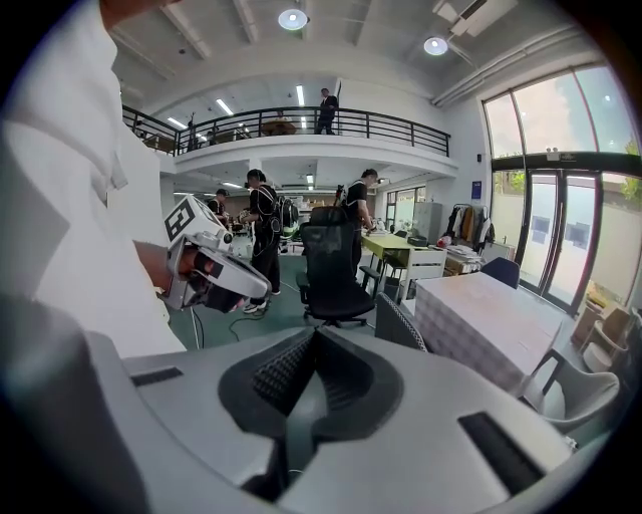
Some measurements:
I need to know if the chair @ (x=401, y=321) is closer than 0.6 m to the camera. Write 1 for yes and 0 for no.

1

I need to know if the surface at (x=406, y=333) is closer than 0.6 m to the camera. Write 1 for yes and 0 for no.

1

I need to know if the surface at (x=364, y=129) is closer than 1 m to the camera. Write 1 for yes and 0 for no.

0

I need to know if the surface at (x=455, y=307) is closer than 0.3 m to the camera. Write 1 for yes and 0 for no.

0

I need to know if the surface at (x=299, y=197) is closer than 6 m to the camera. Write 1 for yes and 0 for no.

1

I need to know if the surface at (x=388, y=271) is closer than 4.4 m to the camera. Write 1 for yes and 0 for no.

1

